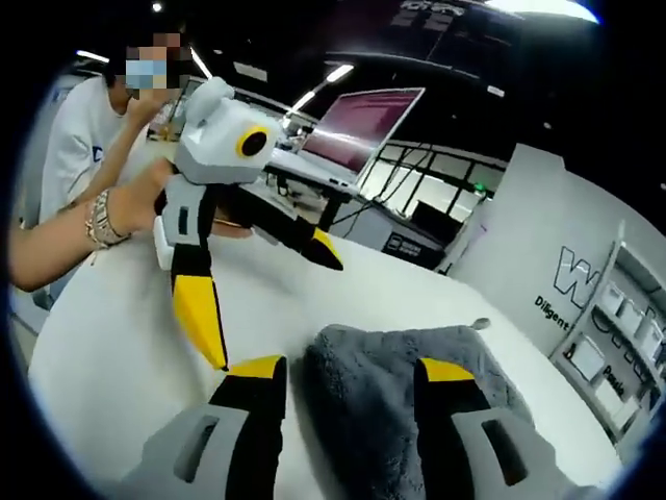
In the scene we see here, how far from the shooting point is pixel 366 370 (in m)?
0.133

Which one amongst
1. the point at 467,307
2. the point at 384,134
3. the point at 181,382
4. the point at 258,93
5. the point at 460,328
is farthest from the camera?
the point at 258,93

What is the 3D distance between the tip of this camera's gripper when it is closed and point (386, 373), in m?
0.031

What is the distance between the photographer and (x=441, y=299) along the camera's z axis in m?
0.500

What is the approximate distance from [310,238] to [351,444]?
18.0 cm

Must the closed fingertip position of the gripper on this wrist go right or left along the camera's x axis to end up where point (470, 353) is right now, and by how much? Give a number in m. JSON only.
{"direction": "right", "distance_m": 0.100}

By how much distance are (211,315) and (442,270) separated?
2597 mm

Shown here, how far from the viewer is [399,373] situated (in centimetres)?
13.9

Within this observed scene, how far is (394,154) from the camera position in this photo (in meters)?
5.077

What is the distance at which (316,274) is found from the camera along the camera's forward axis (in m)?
0.311

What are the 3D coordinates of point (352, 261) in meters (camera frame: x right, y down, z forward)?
(0.014, 0.005, 0.433)

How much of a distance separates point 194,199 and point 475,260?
2759 millimetres

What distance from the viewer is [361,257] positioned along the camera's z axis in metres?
0.485

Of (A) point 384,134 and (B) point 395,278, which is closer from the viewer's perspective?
(A) point 384,134

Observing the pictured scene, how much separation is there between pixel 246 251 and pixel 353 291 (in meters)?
0.161

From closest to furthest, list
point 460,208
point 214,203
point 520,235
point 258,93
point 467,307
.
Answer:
1. point 214,203
2. point 467,307
3. point 520,235
4. point 460,208
5. point 258,93

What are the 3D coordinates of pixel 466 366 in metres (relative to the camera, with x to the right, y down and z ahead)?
(0.102, 0.090, 0.149)

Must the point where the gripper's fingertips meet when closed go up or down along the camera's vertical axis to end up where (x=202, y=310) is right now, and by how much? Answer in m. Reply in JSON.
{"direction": "up", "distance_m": 0.030}

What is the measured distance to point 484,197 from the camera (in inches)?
84.38

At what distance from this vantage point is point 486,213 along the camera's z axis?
2209mm

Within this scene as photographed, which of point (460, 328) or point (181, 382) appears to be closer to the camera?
point (181, 382)

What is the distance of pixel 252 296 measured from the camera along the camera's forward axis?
20.2cm

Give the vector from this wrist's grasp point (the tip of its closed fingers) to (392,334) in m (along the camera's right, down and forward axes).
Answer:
(0.027, 0.006, 0.040)

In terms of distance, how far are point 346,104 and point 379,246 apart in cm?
179.8

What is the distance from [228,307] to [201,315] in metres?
0.092

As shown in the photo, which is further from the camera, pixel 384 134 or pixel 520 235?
pixel 520 235

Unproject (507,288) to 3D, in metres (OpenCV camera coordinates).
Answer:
(1.835, 0.326, 1.988)
